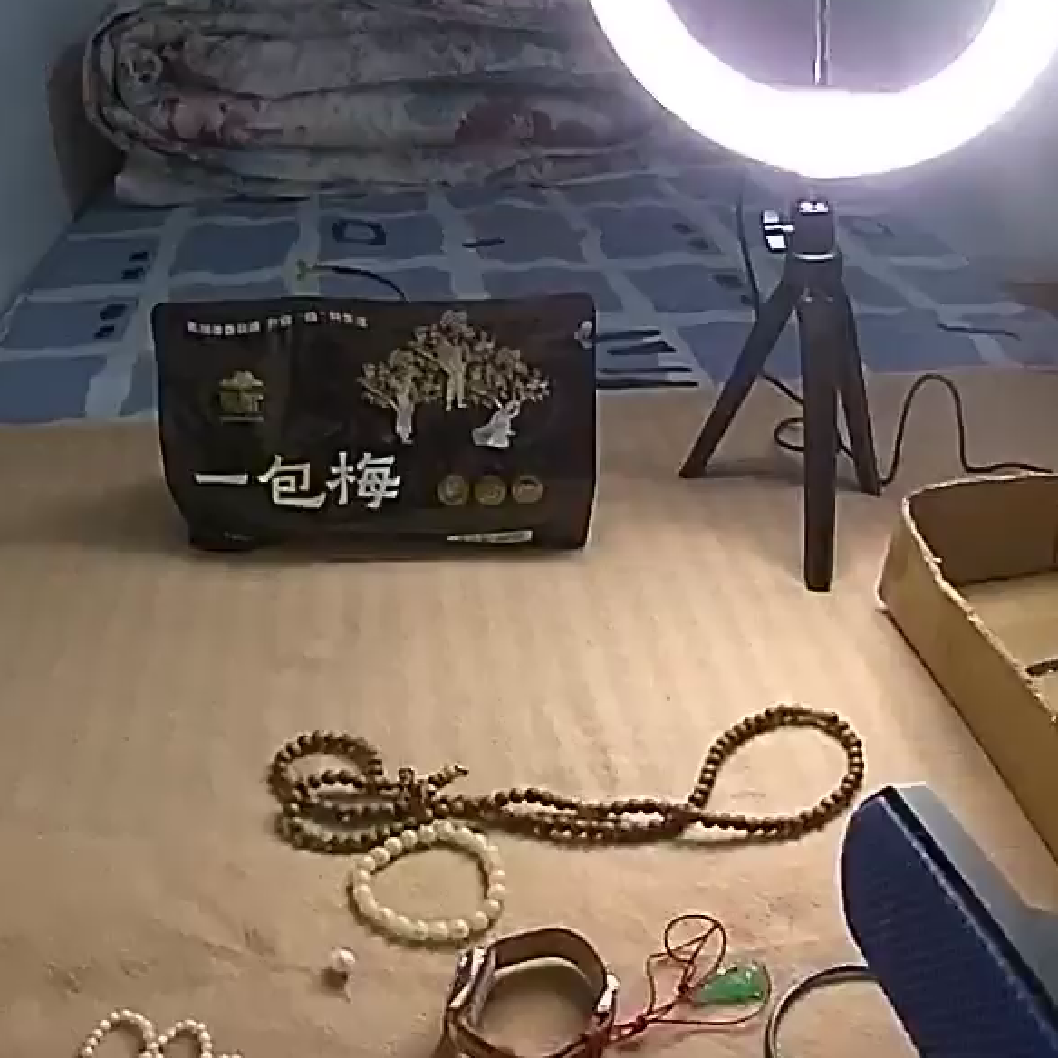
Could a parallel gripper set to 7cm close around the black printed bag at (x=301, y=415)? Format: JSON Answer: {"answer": false}
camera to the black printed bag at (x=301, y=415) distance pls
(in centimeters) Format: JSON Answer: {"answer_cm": 59.8}
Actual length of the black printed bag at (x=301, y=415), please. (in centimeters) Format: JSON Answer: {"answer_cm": 23.6}
